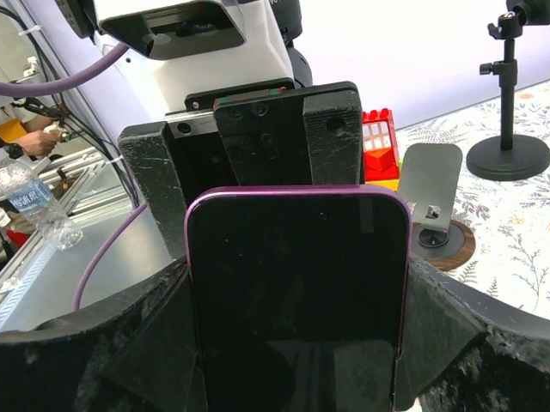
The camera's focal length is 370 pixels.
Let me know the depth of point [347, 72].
Depth: 76.2 cm.
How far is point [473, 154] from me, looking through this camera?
It's roughly 54.8 cm from the lens.
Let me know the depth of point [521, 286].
Looks like 36.1 cm.
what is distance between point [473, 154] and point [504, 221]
Straight line: 14.8 cm.
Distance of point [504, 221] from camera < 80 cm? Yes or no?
Yes
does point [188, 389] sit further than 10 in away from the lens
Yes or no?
No
